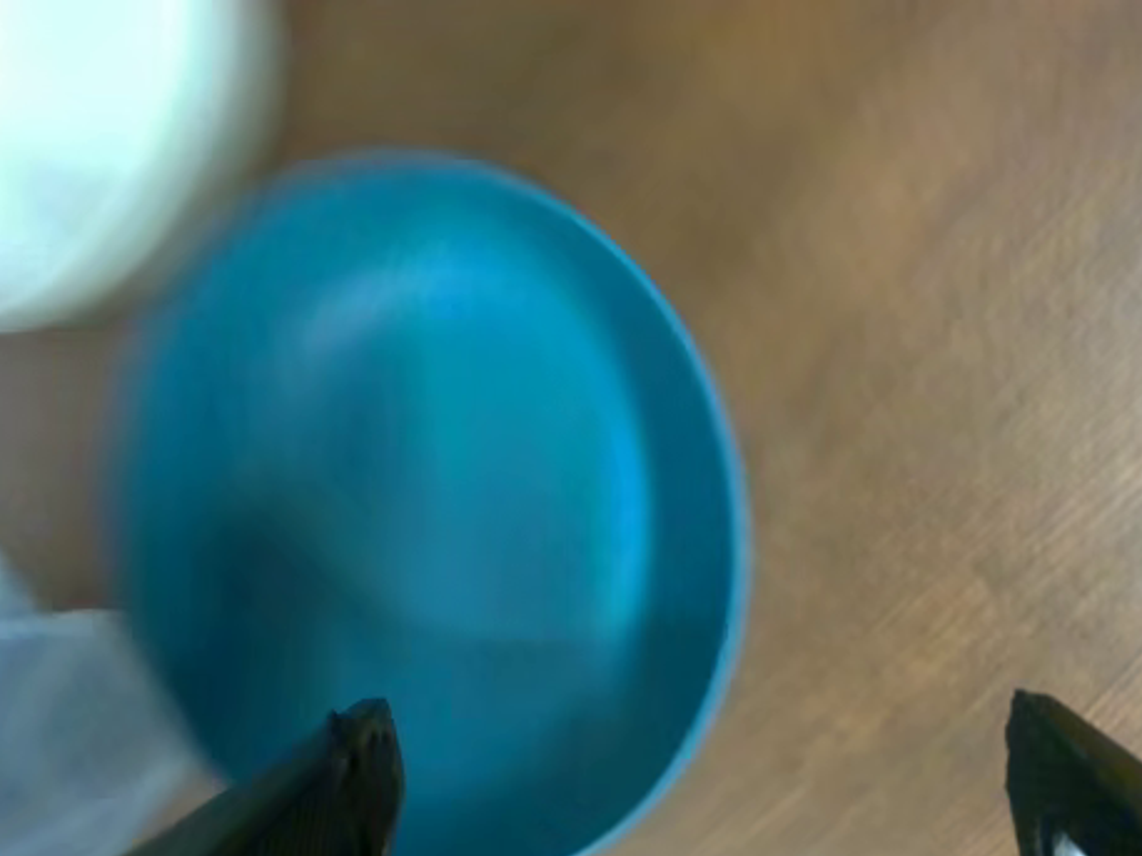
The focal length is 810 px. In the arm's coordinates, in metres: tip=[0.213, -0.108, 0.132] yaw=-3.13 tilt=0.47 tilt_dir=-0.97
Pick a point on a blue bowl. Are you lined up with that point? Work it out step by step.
Blue bowl: at (432, 510)
Going straight down, the gripper lands at: (823, 547)
Gap right in the image: about -0.127 m
Gap up in the image: about 0.006 m
Image right, in the arm's axes = (cos(yaw), sin(yaw)) = (cos(-3.13), sin(-3.13)) = (-1.000, -0.012)
Image up, in the arm's axes = (-sin(yaw), cos(yaw)) = (0.012, -1.000)
Move = gap right * image right + gap up * image up = -0.127 * (-1.000, -0.012) + 0.006 * (0.012, -1.000) = (0.127, -0.004) m
New position = tip + move = (0.213, -0.108) + (0.127, -0.004) = (0.340, -0.112) m
Length of the move = sqrt(0.127^2 + (-0.004)^2) = 0.127 m
Lined up (within 0.02 m)? 0.127 >= 0.02, so no
